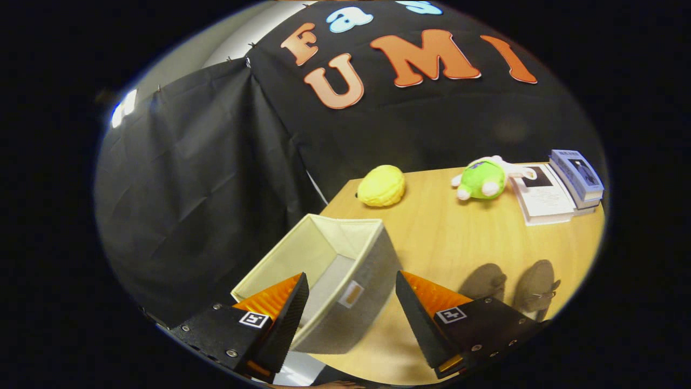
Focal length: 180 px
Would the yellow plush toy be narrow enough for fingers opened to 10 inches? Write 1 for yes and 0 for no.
1
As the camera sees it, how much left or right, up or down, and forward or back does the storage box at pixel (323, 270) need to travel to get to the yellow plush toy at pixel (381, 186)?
6.3 inches to the right, 9.8 inches up, 5.0 inches forward
